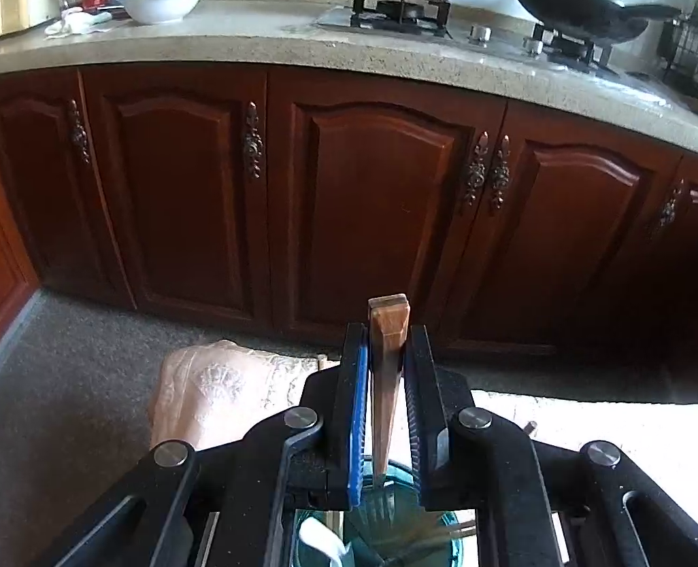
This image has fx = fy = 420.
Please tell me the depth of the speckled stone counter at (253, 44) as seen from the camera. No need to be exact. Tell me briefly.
That's 565 mm.

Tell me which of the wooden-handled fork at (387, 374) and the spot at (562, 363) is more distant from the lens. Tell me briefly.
The more distant is the spot at (562, 363).

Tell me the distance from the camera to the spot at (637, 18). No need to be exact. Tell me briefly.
553 mm from the camera.

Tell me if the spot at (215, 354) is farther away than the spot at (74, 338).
No.

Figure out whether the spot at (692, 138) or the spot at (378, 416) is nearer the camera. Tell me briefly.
I'd say the spot at (378, 416).

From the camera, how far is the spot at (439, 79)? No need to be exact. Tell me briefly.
Somewhere near 576 mm.

